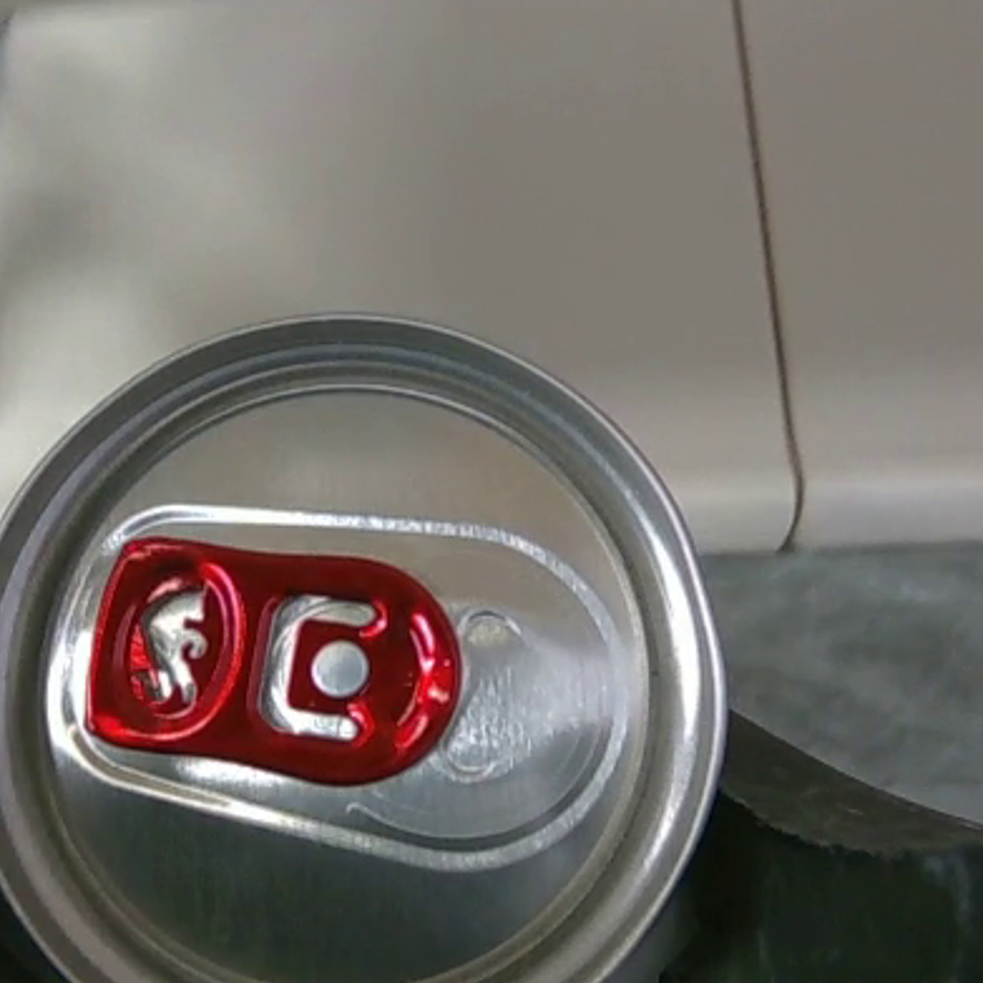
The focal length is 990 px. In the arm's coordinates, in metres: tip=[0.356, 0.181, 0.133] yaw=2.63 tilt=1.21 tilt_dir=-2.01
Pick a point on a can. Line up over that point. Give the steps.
Can: pixel (345, 707)
Going straight down, the gripper lands at: (376, 622)
Gap right in the picture ≈ 0.014 m (measured in the arm's xy plane; from this camera angle, the point appears left of the landing spot)
Gap up in the picture ≈ -0.022 m
Picture right, in the arm's axes = (cos(yaw), sin(yaw)) = (cos(2.63), sin(2.63)) = (-0.872, 0.490)
Picture up, in the arm's axes = (-sin(yaw), cos(yaw)) = (-0.490, -0.872)
Move = gap right · picture right + gap up · picture up = 0.014 · (-0.872, 0.490) + (-0.022) · (-0.490, -0.872) = (-0.001, 0.026) m
New position = tip + move = (0.356, 0.181) + (-0.001, 0.026) = (0.355, 0.207) m
Length of the move = √((-0.001)² + 0.026²) = 0.026 m
Lined up before the move (within 0.02 m)? 0.026 ≥ 0.02, so no
